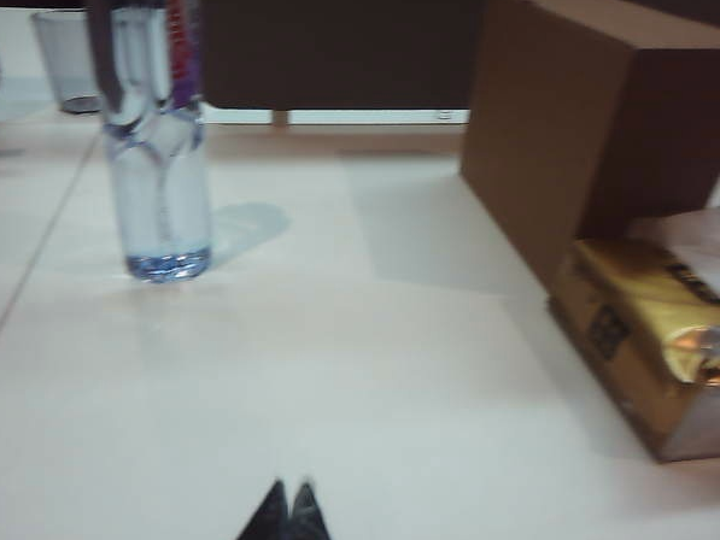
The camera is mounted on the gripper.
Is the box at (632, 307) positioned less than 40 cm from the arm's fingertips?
Yes
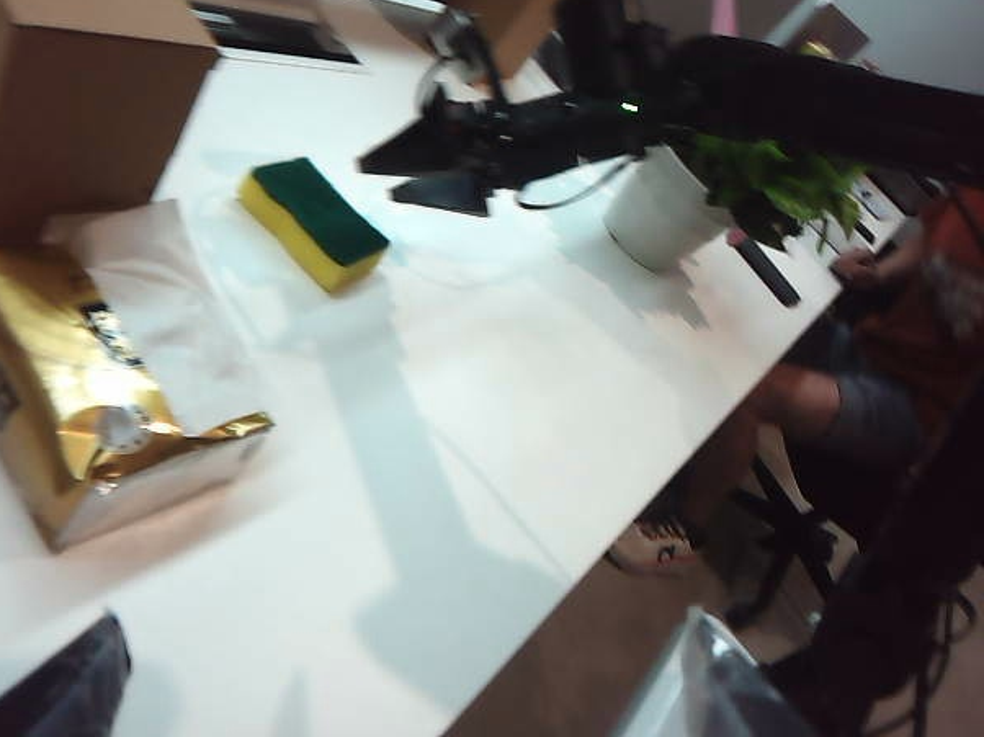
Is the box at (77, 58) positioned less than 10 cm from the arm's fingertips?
No
